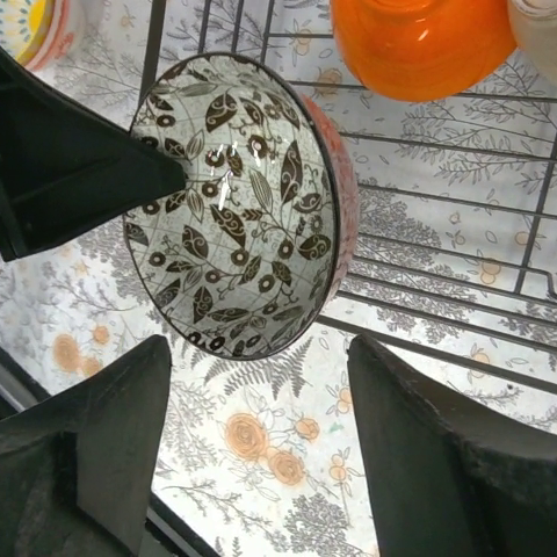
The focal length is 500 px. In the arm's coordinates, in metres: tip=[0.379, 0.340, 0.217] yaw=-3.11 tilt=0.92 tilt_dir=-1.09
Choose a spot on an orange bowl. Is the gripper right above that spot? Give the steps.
Orange bowl: pixel (421, 46)
Spot straight below the gripper: (418, 290)
Error right in the picture ≈ 0.014 m
Error up in the picture ≈ 0.132 m
Picture right, in the arm's axes = (cos(yaw), sin(yaw)) = (cos(-3.11), sin(-3.11)) = (-1.000, -0.032)
Picture up, in the arm's axes = (-sin(yaw), cos(yaw)) = (0.032, -1.000)
Move = error right × picture right + error up × picture up = 0.014 × (-1.000, -0.032) + 0.132 × (0.032, -1.000) = (-0.010, -0.132) m
Goal = tip + move = (0.379, 0.340) + (-0.010, -0.132) = (0.369, 0.208) m
Distance to move = √((-0.010)² + (-0.132)²) = 0.132 m
Lined up (within 0.02 m)? 0.132 ≥ 0.02, so no
